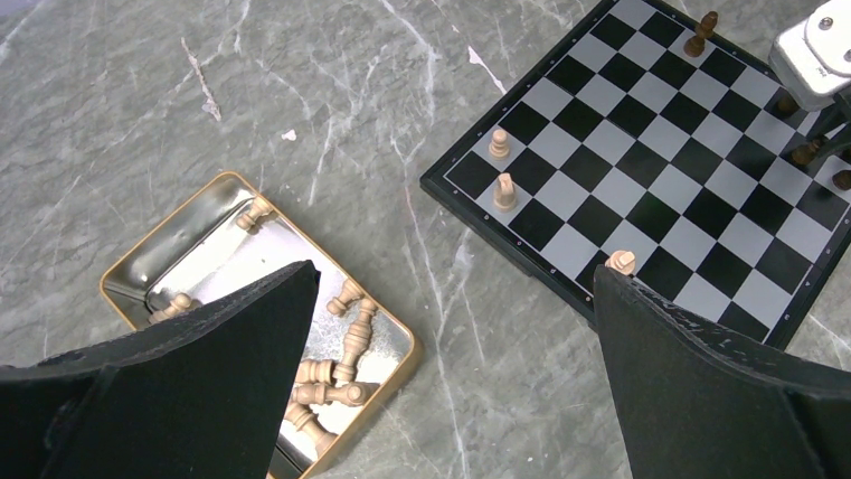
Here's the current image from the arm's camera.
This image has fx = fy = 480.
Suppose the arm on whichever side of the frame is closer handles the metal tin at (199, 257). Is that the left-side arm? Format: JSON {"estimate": "yes"}
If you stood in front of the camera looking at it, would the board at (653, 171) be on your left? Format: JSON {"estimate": "yes"}
